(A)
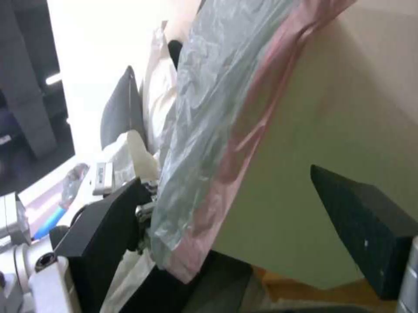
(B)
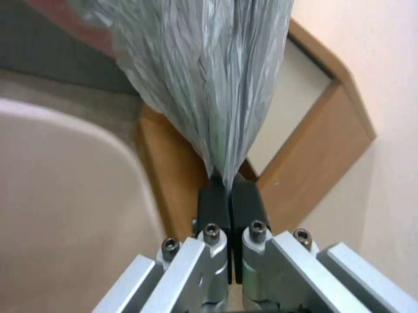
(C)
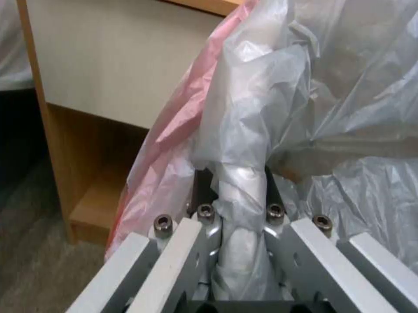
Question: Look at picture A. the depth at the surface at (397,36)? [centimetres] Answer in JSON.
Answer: {"result_cm": 48.8}

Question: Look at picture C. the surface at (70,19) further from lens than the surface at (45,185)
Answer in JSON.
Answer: {"result": false}

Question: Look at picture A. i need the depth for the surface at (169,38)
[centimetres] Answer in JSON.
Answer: {"result_cm": 98.3}

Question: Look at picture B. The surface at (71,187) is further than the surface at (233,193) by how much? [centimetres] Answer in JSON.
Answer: {"result_cm": 7.4}

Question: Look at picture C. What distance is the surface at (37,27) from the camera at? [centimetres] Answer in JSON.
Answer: {"result_cm": 29.7}

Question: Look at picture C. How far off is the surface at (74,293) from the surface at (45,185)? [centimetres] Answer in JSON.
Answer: {"result_cm": 26.7}

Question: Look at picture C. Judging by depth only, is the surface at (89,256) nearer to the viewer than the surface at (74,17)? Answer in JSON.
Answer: {"result": false}

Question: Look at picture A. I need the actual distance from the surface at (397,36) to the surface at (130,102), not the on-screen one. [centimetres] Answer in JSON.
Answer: {"result_cm": 84.3}

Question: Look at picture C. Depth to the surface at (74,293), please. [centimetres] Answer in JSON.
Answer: {"result_cm": 43.4}

